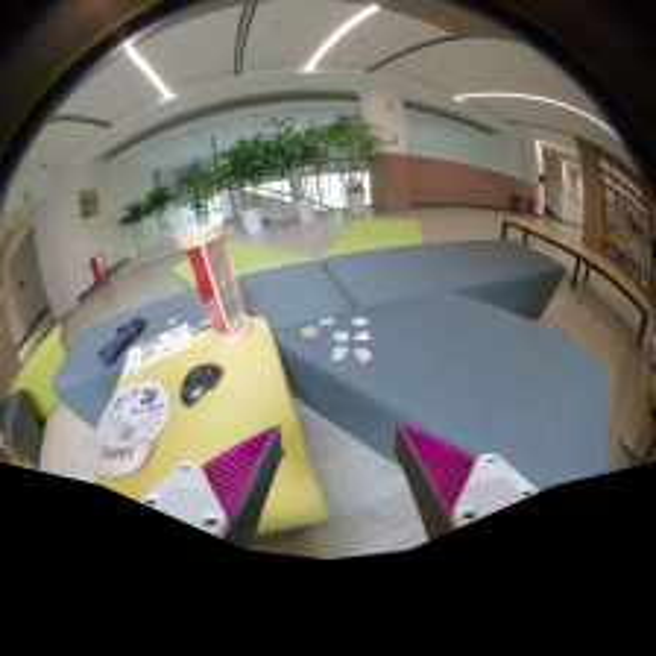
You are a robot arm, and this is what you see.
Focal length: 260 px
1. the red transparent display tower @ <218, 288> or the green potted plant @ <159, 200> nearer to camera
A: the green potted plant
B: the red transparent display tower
B
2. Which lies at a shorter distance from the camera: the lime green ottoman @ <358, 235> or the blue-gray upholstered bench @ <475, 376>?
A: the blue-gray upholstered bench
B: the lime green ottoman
A
